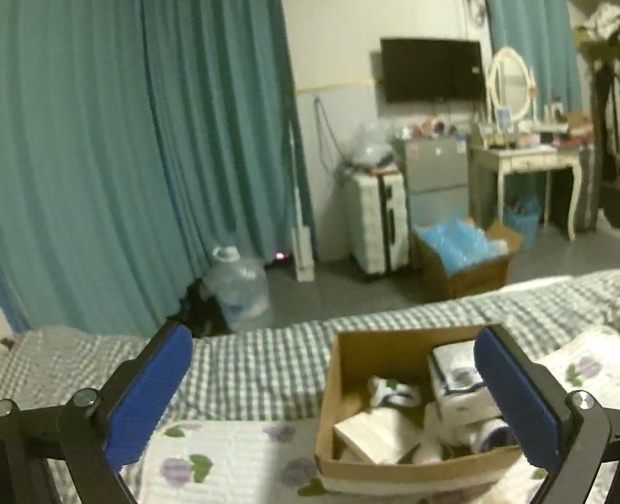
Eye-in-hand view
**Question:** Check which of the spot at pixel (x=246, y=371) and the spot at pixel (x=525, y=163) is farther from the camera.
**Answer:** The spot at pixel (x=525, y=163).

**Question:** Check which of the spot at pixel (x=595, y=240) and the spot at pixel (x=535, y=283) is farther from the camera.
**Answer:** The spot at pixel (x=595, y=240).

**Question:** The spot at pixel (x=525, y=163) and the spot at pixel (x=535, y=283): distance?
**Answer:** 5ft.

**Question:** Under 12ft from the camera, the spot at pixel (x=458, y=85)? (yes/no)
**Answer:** Yes.

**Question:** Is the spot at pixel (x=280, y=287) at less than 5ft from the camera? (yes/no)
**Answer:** No.

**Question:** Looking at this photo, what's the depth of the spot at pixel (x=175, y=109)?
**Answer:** 6ft.

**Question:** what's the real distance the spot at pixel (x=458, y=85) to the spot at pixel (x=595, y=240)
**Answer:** 5ft.

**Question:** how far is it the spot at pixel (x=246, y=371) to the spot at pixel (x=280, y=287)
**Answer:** 5ft.

